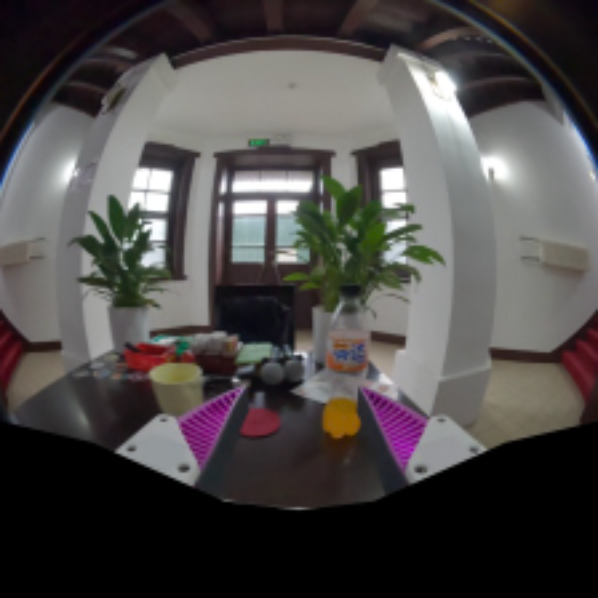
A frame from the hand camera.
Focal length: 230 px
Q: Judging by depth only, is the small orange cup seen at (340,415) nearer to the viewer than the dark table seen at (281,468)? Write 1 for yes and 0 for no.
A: 0
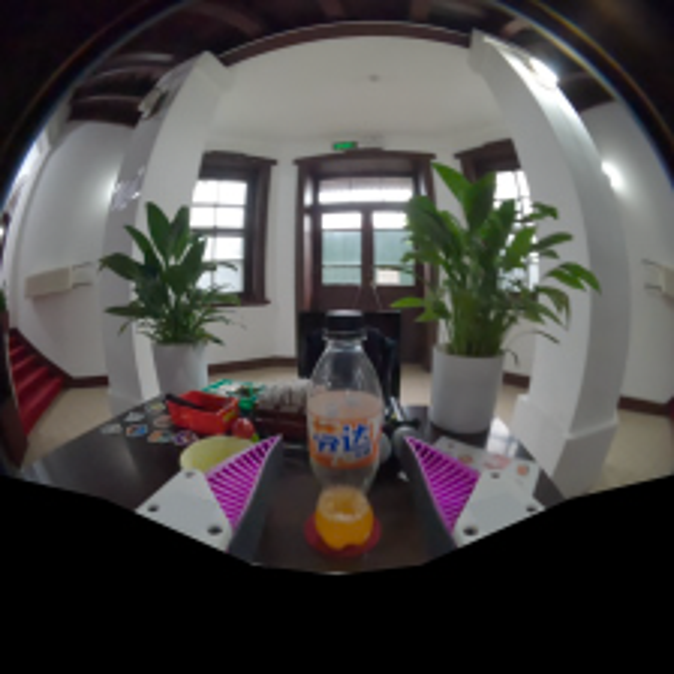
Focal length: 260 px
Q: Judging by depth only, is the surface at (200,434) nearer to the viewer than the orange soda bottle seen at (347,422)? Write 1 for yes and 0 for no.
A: 0
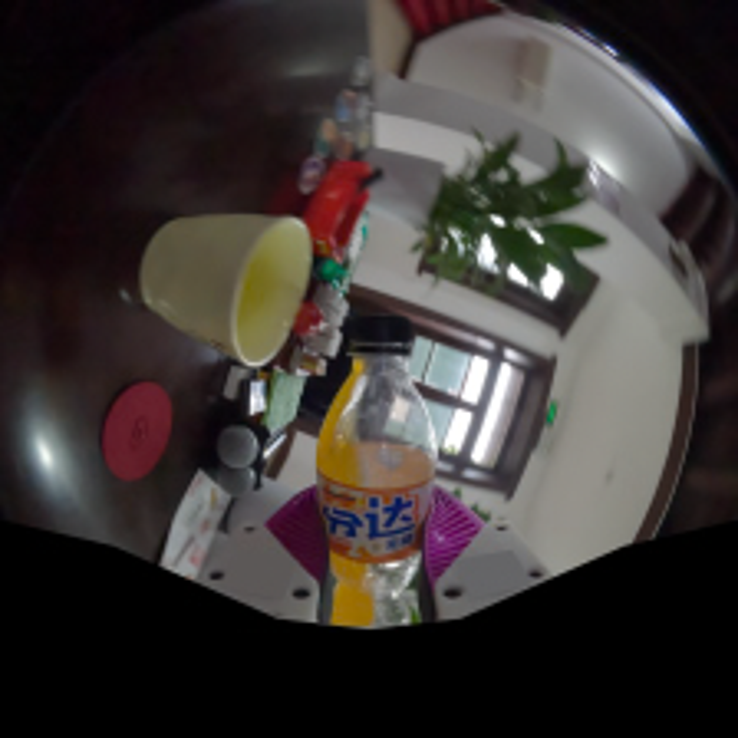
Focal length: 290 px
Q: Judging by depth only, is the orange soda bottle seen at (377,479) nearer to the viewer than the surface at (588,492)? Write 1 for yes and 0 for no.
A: 1
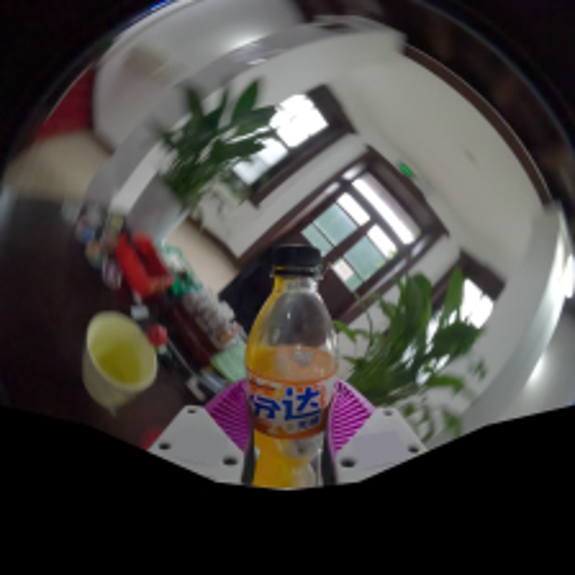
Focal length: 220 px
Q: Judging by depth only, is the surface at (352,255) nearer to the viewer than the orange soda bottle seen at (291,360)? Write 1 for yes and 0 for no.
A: 0
